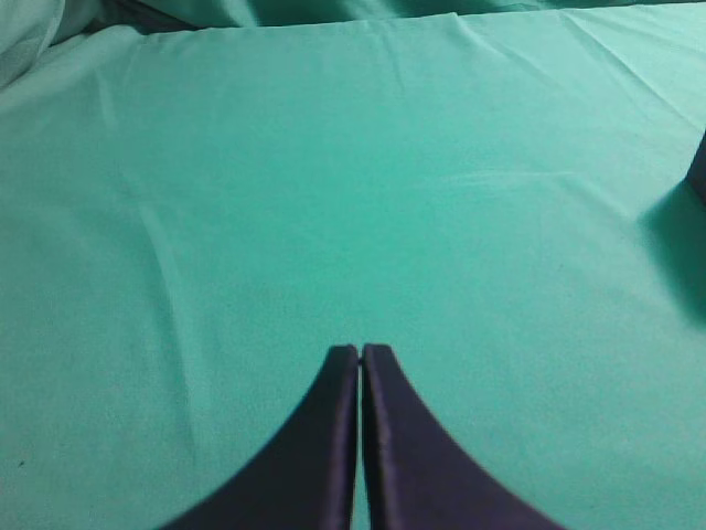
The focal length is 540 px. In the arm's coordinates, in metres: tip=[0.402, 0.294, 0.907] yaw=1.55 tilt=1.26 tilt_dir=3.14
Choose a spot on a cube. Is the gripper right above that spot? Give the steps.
Cube: pixel (697, 168)
Where the gripper would land: below the picture
Error right in the picture ~ 0.224 m
Error up in the picture ~ 0.249 m
Picture right, in the arm's axes = (cos(yaw), sin(yaw)) = (cos(1.55), sin(1.55)) = (0.021, 1.000)
Picture up, in the arm's axes = (-sin(yaw), cos(yaw)) = (-1.000, 0.021)
Move = error right * picture right + error up * picture up = 0.224 * (0.021, 1.000) + 0.249 * (-1.000, 0.021) = (-0.244, 0.229) m
Goal = tip + move = (0.402, 0.294) + (-0.244, 0.229) = (0.158, 0.523) m
Distance to move = sqrt((-0.244)**2 + 0.229**2) = 0.335 m
Lined up (within 0.02 m)? 0.335 >= 0.02, so no
